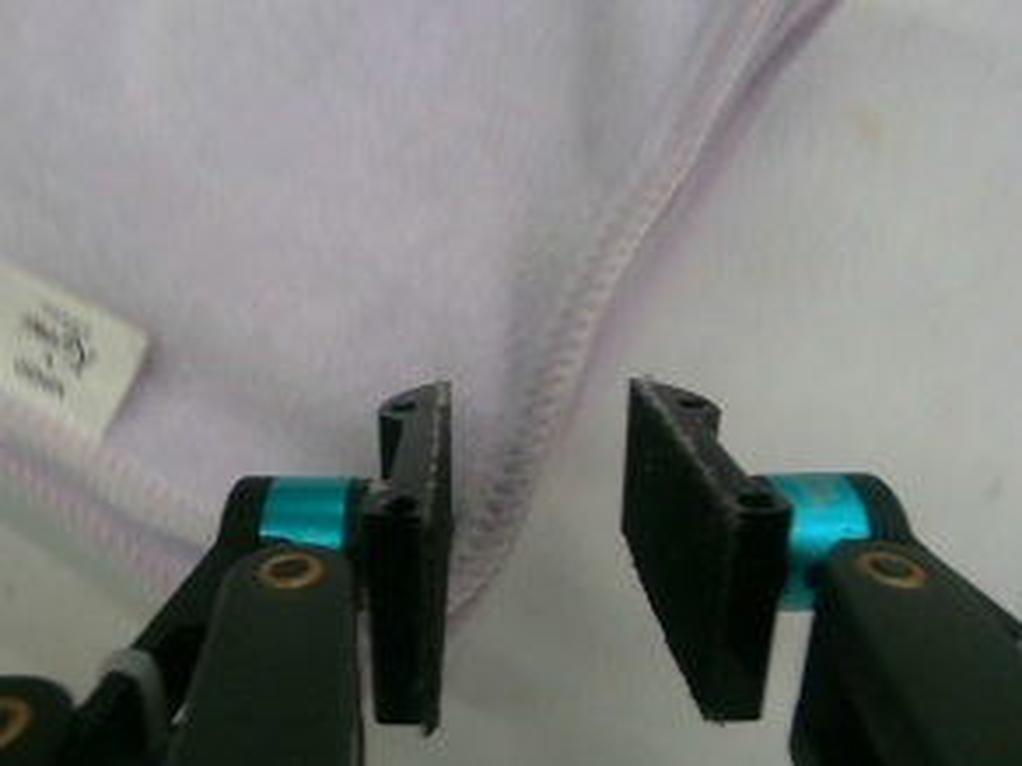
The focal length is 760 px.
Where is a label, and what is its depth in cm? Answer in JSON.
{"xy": [54, 348], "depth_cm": 16.8}
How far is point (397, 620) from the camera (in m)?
0.074
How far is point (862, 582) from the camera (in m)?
0.067
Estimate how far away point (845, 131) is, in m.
0.167
